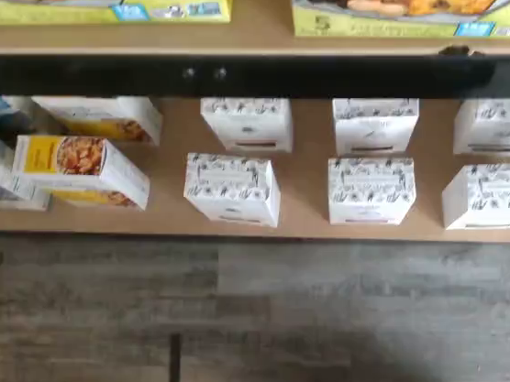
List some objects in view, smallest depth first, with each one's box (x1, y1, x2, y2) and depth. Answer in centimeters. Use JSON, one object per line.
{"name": "white patterned box", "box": [328, 158, 416, 224], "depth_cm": 78.5}
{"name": "white patterned box", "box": [184, 153, 281, 227], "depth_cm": 79.7}
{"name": "white yellow food box", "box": [13, 136, 150, 210], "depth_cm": 80.0}
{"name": "white patterned box", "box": [333, 99, 419, 155], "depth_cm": 84.6}
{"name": "white yellow food box", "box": [201, 98, 294, 152], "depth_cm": 87.0}
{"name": "white yellow food box", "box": [33, 96, 162, 146], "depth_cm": 90.0}

